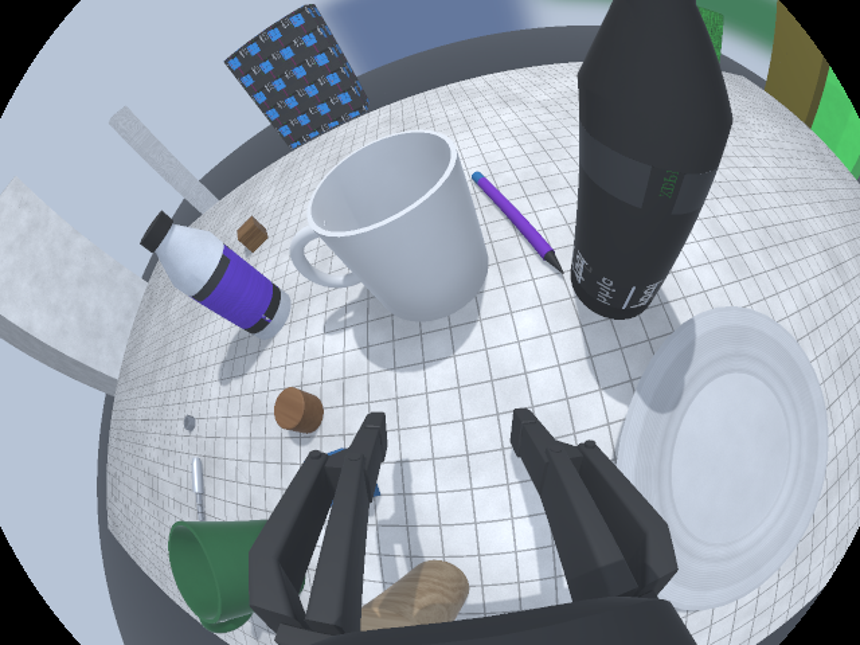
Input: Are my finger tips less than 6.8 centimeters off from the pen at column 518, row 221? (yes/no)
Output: no
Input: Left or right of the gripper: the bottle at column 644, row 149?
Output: right
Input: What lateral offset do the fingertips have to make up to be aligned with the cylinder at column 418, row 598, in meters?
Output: 0.015 meters left
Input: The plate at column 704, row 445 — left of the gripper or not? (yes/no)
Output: no
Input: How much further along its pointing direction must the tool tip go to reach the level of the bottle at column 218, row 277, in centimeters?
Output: around 6.3 centimeters
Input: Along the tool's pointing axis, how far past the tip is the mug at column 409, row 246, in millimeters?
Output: around 17 millimeters
